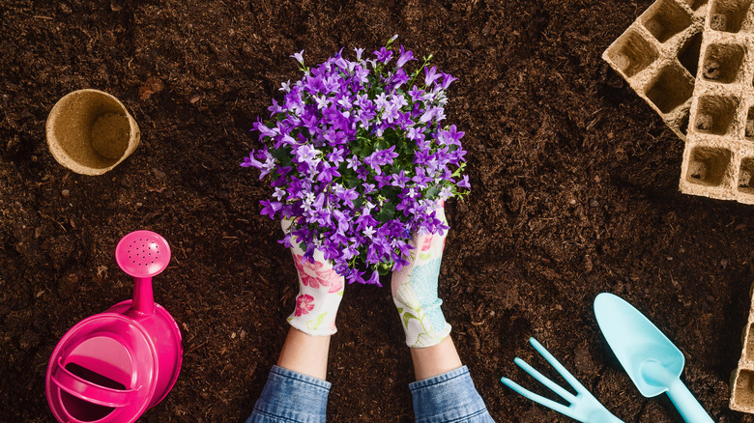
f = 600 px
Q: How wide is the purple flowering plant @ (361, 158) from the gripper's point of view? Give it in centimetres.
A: About 25.5cm
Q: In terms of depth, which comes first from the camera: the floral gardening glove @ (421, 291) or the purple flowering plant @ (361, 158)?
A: The purple flowering plant
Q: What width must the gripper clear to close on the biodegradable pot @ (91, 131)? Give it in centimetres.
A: About 11.8cm
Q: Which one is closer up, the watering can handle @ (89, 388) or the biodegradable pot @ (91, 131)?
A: The watering can handle
